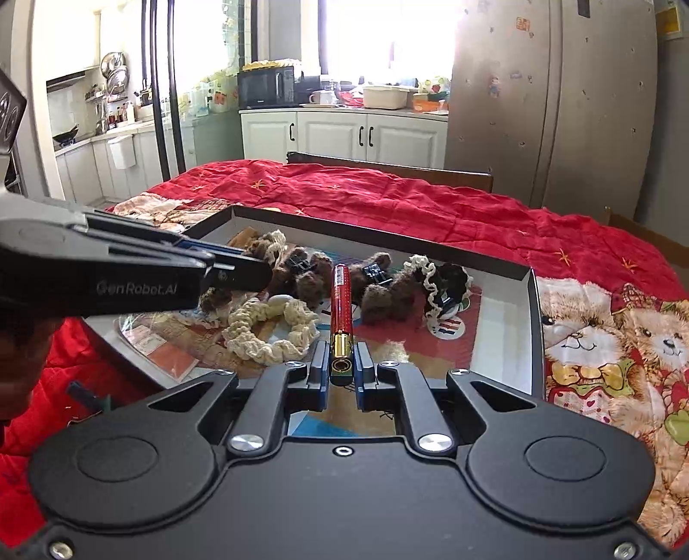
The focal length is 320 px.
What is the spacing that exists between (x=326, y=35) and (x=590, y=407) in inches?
97.58

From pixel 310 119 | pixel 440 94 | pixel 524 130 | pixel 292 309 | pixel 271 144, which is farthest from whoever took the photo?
pixel 271 144

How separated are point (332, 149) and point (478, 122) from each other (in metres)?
0.930

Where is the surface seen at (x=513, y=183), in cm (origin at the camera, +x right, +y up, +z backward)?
(70.4, 35.8, -114.8)

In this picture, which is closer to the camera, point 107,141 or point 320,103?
point 320,103

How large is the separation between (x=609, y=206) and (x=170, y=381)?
4.948 feet

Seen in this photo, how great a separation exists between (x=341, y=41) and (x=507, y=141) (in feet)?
4.914

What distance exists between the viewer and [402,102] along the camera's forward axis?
5.440 ft

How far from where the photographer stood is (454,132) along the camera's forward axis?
1.164m

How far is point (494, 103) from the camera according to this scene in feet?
3.376

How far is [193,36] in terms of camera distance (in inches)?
59.52

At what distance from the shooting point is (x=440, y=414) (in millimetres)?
66

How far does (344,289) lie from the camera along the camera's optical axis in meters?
0.170

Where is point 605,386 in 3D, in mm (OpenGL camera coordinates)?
(199, -87, -170)

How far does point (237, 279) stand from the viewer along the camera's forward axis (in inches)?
6.24

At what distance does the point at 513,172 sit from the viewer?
1.130 meters

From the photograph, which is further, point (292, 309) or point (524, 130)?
point (524, 130)

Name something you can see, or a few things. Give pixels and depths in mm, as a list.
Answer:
- box [533, 310]: 205 mm
- red tube [342, 302]: 162 mm
- cream scrunchie [276, 328]: 229 mm
